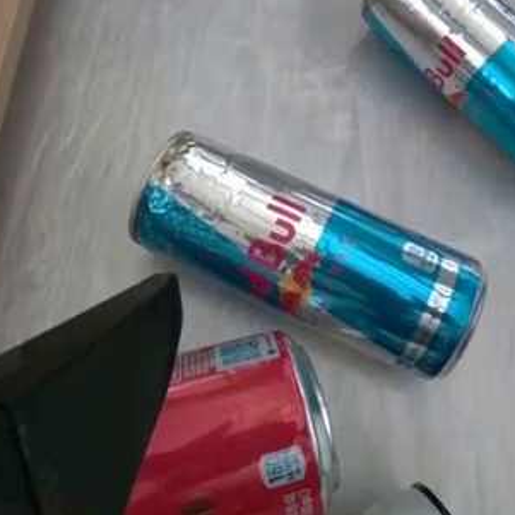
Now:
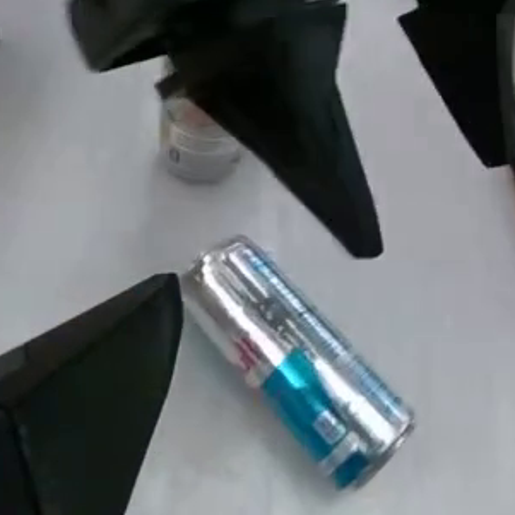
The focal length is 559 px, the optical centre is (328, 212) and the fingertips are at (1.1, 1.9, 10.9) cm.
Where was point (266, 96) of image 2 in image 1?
out of view
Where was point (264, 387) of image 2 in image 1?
[466, 90]
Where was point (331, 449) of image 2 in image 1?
out of view
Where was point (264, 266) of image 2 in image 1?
out of view
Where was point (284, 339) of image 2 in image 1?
[486, 38]
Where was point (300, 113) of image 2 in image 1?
out of view
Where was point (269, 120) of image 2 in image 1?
out of view
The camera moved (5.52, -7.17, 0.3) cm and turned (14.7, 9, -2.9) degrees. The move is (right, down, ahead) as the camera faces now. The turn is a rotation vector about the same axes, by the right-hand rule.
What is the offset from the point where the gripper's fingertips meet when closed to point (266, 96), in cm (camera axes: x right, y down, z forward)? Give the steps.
In image 1: out of view, so can't triangulate
Estimated depth ≈ 15.6 cm
Right of the camera = (x - centre x) * depth / focal length = (266 - 328) * 15.6 / 559 = -1.7 cm
Down from the camera = (y - centre y) * depth / focal length = (96 - 212) * 15.6 / 559 = -3.2 cm
Offset = (right, down, depth) - fingertips = (-1.7, -3.2, 15.6) - (1.1, 1.9, 10.9) = (-2.8, -5.1, 4.7) cm
If I closed now, would that point be between the fingertips? no
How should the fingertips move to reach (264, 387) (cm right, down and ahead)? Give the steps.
In image 1: (466, 90)
Lens distortion: small
Corrected for the turn = (466, 90) rotated by (-14.7, -9, 2.9) degrees = (375, 241)
Shift in y = 241 - 387 = -146 px
Pixels from centre = 241 - 212 = 29 px
Depth = (focal length * move down - pixels from centre * move ahead) / shift = (559 * (-7.17) - 29 * 0.3) / (-146) = (-4008.03 - 8.7) / (-146) = -4016.73 / (-146) = 27.5 cm
Right of the camera = (x - centre x) * depth / focal length = (264 - 328) * 27.5 / 559 = -3.1 cm
Down from the camera = (y - centre y) * depth / focal length = (387 - 212) * 27.5 / 559 = 8.6 cm
Offset = (right, down, depth) - fingertips = (-3.1, 8.6, 27.5) - (1.1, 1.9, 10.9) = (-4.2, 6.7, 16.6) cm
If I closed now, would that point be between the fingertips? no
